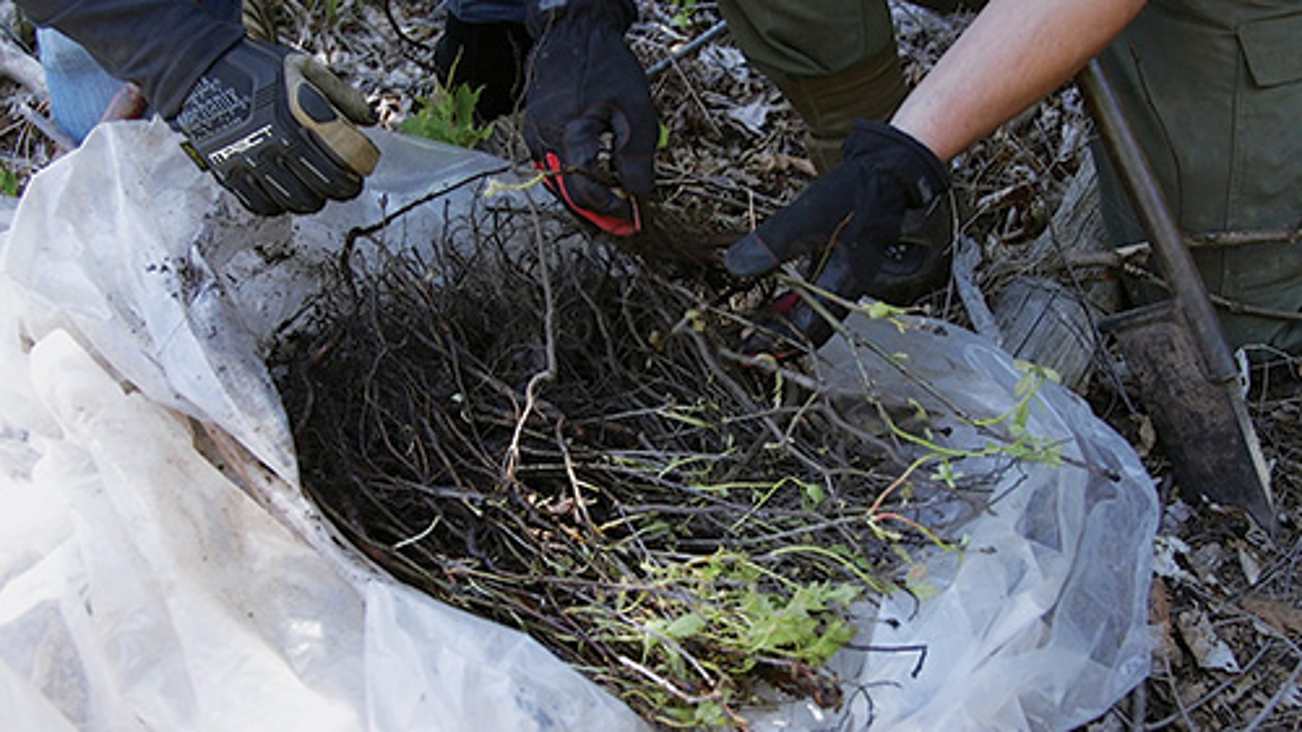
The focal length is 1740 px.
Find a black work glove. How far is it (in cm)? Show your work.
Pixel: (837, 233)
Edge pixels: (746, 350), (912, 139)
Apparent size = √((912 − 746)² + (350 − 139)²) = 268 px
True size ≈ 19.5 cm
Distance from the camera = focal length × true size / apparent size = 1740 × 19.5 / 268 = 126.6 cm
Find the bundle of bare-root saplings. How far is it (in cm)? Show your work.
Pixel: (597, 472)
Edge pixels: (316, 326), (873, 597)
Apparent size = √((873 − 316)² + (597 − 326)²) = 619 px
True size ≈ 44.2 cm
Distance from the camera = focal length × true size / apparent size = 1740 × 44.2 / 619 = 124.2 cm
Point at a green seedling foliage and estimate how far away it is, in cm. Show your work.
Pixel: (449, 115)
Edge pixels: (402, 123), (490, 123)
Apparent size = 490 − 402 = 88 px
True size ≈ 8.4 cm
Distance from the camera = focal length × true size / apparent size = 1740 × 8.4 / 88 = 166.1 cm
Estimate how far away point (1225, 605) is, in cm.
135.6
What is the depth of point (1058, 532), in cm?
121.2
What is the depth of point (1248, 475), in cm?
139.4
